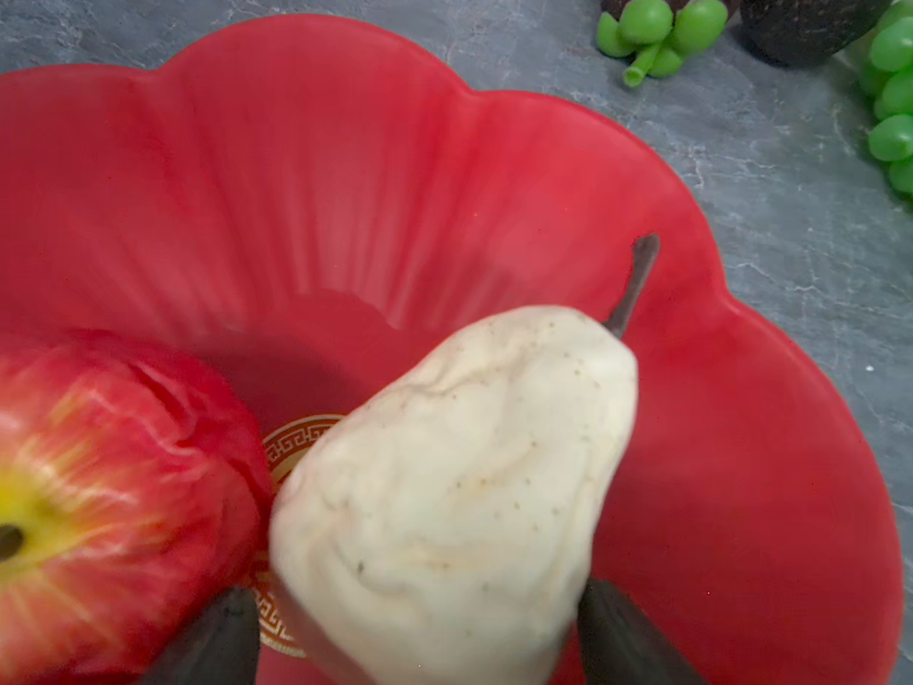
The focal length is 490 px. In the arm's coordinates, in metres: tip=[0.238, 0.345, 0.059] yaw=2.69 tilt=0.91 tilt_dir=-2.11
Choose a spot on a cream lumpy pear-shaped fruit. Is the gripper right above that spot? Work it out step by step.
Cream lumpy pear-shaped fruit: pixel (453, 498)
Spot straight below the gripper: (410, 605)
Gap right in the image: about 0.006 m
Gap up in the image: about 0.016 m
Image right, in the arm's axes = (cos(yaw), sin(yaw)) = (cos(2.69), sin(2.69)) = (-0.900, 0.436)
Image up, in the arm's axes = (-sin(yaw), cos(yaw)) = (-0.436, -0.900)
Move = gap right * image right + gap up * image up = 0.006 * (-0.900, 0.436) + 0.016 * (-0.436, -0.900) = (-0.012, -0.012) m
New position = tip + move = (0.238, 0.345) + (-0.012, -0.012) = (0.226, 0.333) m
Distance to move = sqrt((-0.012)^2 + (-0.012)^2) = 0.017 m
Lined up (within 0.02 m)? 0.017 < 0.02, so yes
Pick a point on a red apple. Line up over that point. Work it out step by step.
Red apple: pixel (20, 521)
Spot straight below the gripper: (410, 605)
Gap right in the image: about -0.062 m
Gap up in the image: about 0.012 m
Image right, in the arm's axes = (cos(yaw), sin(yaw)) = (cos(2.69), sin(2.69)) = (-0.900, 0.436)
Image up, in the arm's axes = (-sin(yaw), cos(yaw)) = (-0.436, -0.900)
Move = gap right * image right + gap up * image up = -0.062 * (-0.900, 0.436) + 0.012 * (-0.436, -0.900) = (0.051, -0.038) m
New position = tip + move = (0.238, 0.345) + (0.051, -0.038) = (0.289, 0.307) m
Distance to move = sqrt(0.051^2 + (-0.038)^2) = 0.064 m
Lined up to begin with (within 0.02 m)? 0.064 >= 0.02, so no
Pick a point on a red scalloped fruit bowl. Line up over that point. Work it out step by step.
Red scalloped fruit bowl: pixel (309, 140)
Spot straight below the gripper: (410, 605)
Gap right in the image: about -0.030 m
Gap up in the image: about 0.118 m
Image right, in the arm's axes = (cos(yaw), sin(yaw)) = (cos(2.69), sin(2.69)) = (-0.900, 0.436)
Image up, in the arm's axes = (-sin(yaw), cos(yaw)) = (-0.436, -0.900)
Move = gap right * image right + gap up * image up = -0.030 * (-0.900, 0.436) + 0.118 * (-0.436, -0.900) = (-0.024, -0.119) m
New position = tip + move = (0.238, 0.345) + (-0.024, -0.119) = (0.214, 0.226) m
Distance to move = sqrt((-0.024)^2 + (-0.119)^2) = 0.121 m
Lined up to begin with (within 0.02 m)? 0.121 >= 0.02, so no
